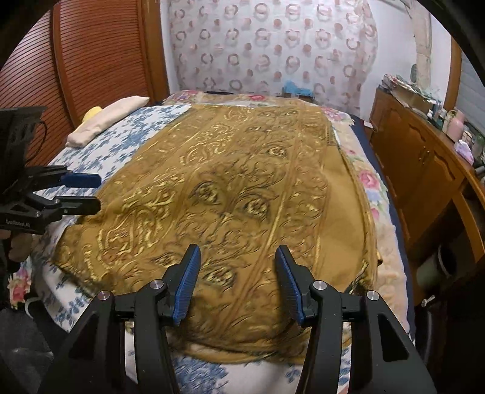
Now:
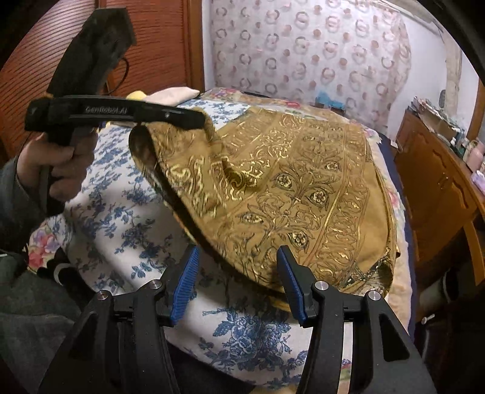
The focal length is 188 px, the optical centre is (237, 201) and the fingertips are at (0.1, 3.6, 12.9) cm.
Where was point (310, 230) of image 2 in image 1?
[244, 255]
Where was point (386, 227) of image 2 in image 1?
[360, 230]
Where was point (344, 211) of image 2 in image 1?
[296, 218]
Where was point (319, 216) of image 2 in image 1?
[260, 232]
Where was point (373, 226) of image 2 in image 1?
[341, 233]
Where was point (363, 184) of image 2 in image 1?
[320, 176]
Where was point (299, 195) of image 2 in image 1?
[229, 209]
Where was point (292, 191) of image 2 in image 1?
[220, 205]
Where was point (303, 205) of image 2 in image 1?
[235, 221]
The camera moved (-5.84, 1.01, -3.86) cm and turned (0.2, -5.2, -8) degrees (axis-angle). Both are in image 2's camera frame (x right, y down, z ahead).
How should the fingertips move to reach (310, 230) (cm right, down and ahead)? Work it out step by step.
Match in image 1: (244, 255)
Lens distortion: too large to triangulate
Depth by eye ≈ 15.9 cm
Right of the camera ≈ 6.6 cm
Down from the camera ≈ 2.7 cm
From the fingertips = (right, down, depth) − fingertips = (6.6, 2.7, 15.9) − (0.1, 3.6, 12.9) = (6.5, -0.9, 3.0) cm
Between the fingers? no
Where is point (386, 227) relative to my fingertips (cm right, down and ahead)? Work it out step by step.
Match in image 1: (360, 230)
Lens distortion: large, but it has little effect on this depth
Corrected for the turn = (360, 230) rotated by (-0.2, 5.2, 8) degrees = (380, 252)
Disparity in y = 252 − 227 = 25 px
Pixels from centre = 252 − 201 = 51 px
Depth = (focal length × move down − pixels from centre × move ahead) ÷ disparity = (188 × 1.01 − 51 × (-3.86)) ÷ 25 = (189.88 − (-196.86)) ÷ 25 = 386.74 ÷ 25 = 15.5 cm
Right of the camera ≈ 16.1 cm
Down from the camera ≈ 2.9 cm
From the fingertips = (right, down, depth) − fingertips = (16.1, 2.9, 15.5) − (0.1, 3.6, 12.9) = (16.0, -0.7, 2.6) cm
Between the fingers? no
